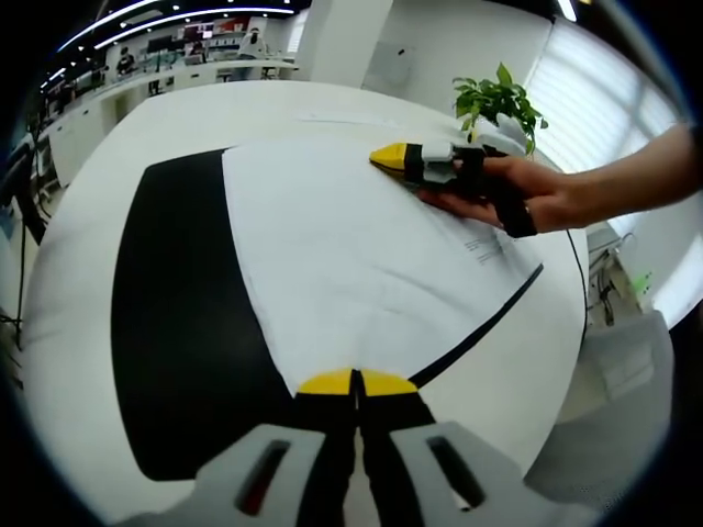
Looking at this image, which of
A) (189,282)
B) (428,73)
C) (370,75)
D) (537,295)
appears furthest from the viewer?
(370,75)

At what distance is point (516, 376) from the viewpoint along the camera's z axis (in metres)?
0.15

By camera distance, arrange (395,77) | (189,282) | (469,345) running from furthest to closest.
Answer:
(395,77)
(469,345)
(189,282)

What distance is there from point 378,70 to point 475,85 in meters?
2.85

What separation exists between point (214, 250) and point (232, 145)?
192mm

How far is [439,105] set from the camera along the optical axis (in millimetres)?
2159

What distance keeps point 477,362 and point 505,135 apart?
231mm

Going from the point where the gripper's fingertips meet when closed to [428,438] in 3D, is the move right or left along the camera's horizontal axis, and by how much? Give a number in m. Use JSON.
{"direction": "right", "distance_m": 0.021}

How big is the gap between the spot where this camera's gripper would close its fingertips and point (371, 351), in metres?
0.02

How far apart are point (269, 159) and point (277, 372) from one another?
0.23m

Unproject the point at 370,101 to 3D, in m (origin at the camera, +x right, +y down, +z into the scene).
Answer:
(0.059, -0.579, 0.678)

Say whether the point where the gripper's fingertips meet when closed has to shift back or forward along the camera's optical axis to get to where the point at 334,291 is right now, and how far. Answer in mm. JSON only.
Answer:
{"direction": "forward", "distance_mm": 35}

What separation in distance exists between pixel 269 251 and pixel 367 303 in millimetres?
78

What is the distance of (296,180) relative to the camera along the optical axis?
221 millimetres

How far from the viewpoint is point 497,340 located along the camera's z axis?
16.6 centimetres

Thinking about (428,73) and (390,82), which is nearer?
(428,73)

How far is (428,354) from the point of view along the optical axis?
0.449 feet

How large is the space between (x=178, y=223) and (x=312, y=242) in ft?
0.39

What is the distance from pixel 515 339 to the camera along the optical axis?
0.17 metres

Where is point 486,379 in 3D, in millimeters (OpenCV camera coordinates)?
(101, 88, 140)

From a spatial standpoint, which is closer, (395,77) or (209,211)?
(209,211)

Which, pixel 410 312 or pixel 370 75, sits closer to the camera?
pixel 410 312

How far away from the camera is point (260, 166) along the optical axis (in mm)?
226

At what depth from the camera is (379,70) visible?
2504mm

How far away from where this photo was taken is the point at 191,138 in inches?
9.71

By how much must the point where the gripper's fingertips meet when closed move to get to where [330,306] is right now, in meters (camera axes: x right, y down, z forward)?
(-0.019, -0.032, 0.027)

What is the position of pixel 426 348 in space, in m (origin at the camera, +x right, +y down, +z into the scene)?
(0.047, 0.055, 0.139)
